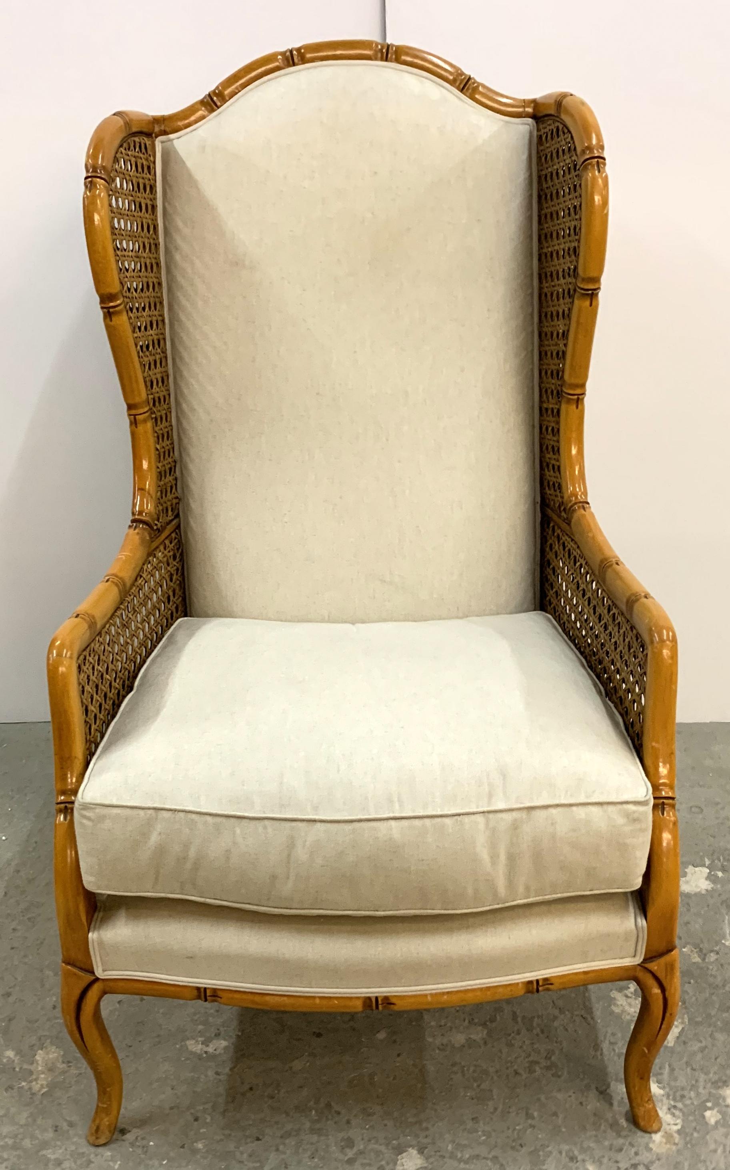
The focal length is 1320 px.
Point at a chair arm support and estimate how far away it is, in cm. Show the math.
Pixel: (625, 680)
Edges: (576, 504), (674, 943)
Span in pixels = √((674 - 576)² + (943 - 504)²) = 450 px
Real span ≈ 45.6 cm
Distance from the camera = focal length · real span / span in pixels = 1320 · 45.6 / 450 = 133.8 cm
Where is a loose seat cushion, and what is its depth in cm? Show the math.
Pixel: (365, 772)
Edges: (89, 772), (641, 772)
Span in pixels = 641 - 89 = 552 px
Real span ≈ 52.4 cm
Distance from the camera = focal length · real span / span in pixels = 1320 · 52.4 / 552 = 125.3 cm
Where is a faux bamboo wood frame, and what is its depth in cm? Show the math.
Pixel: (155, 549)
Edges: (351, 41), (367, 1008)
Span in pixels = √((367 - 351)² + (1008 - 41)²) = 967 px
Real span ≈ 107.5 cm
Distance from the camera = focal length · real span / span in pixels = 1320 · 107.5 / 967 = 146.7 cm
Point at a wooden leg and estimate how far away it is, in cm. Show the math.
Pixel: (649, 1034)
Edges: (638, 1126), (663, 955)
Span in pixels = √((663 - 638)² + (1126 - 955)²) = 173 px
Real span ≈ 17.4 cm
Distance from the camera = focal length · real span / span in pixels = 1320 · 17.4 / 173 = 132.8 cm
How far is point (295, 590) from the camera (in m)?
1.618
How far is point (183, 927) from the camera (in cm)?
128.7
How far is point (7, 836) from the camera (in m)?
1.869
